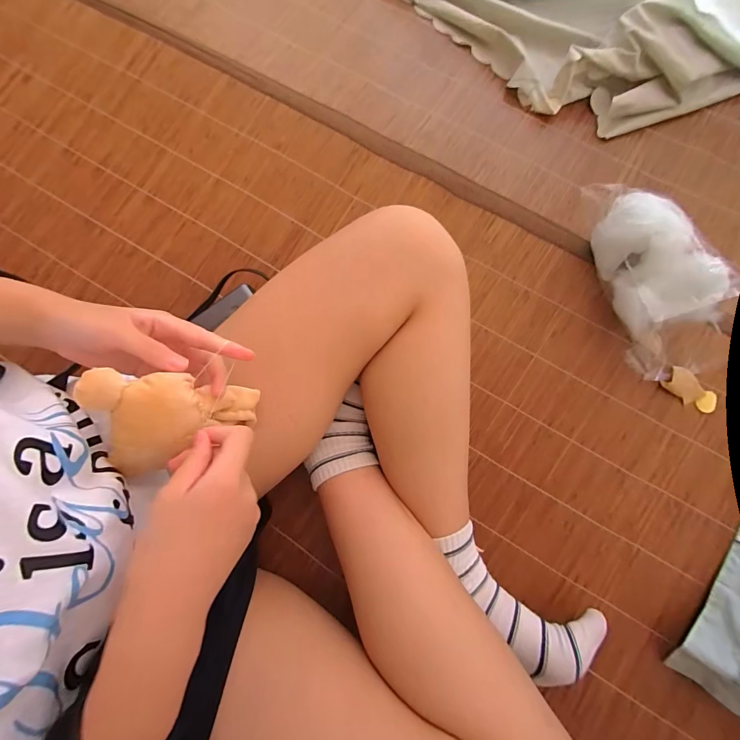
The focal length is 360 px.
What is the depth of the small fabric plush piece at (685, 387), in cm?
44.1
